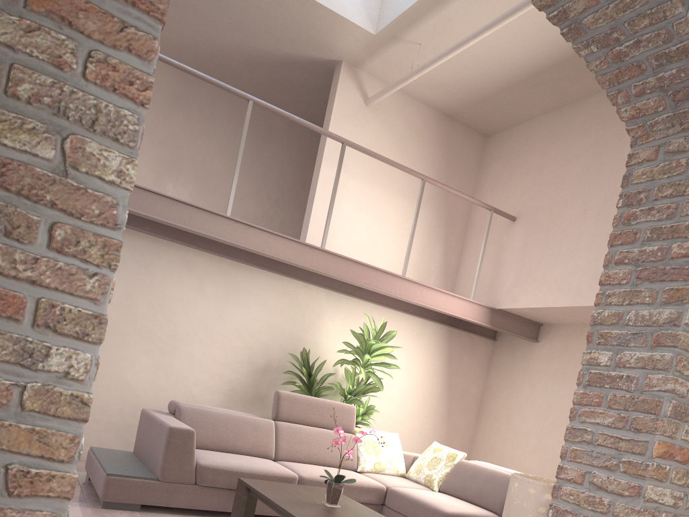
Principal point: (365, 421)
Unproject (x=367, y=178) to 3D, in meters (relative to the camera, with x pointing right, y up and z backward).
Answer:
(0.02, 2.54, -6.35)

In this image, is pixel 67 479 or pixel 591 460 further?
pixel 591 460

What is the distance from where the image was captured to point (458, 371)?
7173 millimetres

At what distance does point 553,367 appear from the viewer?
6.51m

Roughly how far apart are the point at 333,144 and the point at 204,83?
213 cm

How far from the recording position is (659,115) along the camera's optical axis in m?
2.24

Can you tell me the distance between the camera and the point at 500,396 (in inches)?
280

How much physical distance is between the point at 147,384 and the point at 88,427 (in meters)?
0.61

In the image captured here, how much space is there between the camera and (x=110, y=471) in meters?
3.91

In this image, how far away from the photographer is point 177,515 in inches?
162

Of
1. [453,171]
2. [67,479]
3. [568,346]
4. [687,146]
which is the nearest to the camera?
[67,479]

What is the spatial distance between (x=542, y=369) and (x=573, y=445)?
444 cm

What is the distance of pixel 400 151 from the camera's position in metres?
6.50

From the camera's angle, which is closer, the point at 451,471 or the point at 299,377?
the point at 451,471

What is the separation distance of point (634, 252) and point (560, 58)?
3.96 meters

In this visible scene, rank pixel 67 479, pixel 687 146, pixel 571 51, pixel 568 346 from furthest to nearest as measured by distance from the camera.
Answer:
pixel 568 346, pixel 571 51, pixel 687 146, pixel 67 479

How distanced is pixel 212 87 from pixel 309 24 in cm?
201

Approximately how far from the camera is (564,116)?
601cm

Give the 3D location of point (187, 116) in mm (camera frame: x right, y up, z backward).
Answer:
(-2044, 3503, -7014)

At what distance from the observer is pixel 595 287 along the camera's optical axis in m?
5.34

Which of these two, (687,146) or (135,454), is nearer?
(687,146)

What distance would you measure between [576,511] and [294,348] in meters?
4.21

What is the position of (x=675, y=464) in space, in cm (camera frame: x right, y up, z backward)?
(111, -15, -218)
